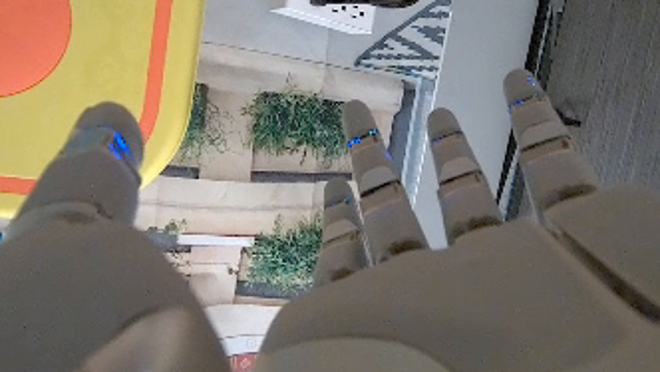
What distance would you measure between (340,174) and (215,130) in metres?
0.247

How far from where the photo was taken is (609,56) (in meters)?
1.582

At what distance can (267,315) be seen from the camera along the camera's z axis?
0.817 m

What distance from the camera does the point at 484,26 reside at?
1701 millimetres

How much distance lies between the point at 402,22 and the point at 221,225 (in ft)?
1.507

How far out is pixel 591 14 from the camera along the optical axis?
1641 mm

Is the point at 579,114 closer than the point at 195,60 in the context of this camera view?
No

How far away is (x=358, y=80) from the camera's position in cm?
78.3

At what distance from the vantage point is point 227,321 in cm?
78.7

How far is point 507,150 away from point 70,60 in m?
1.880

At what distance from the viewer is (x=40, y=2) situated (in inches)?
13.51

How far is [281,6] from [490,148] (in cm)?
150.2

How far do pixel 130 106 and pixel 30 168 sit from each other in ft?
0.296

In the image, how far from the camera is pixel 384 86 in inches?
32.20

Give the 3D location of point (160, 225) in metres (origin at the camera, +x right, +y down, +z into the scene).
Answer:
(-0.262, 0.053, 0.696)

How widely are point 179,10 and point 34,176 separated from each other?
0.573ft

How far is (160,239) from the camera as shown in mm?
709

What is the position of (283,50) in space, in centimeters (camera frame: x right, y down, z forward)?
(-7.4, -20.1, 69.0)

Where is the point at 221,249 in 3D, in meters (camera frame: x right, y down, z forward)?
(-0.179, 0.093, 0.748)
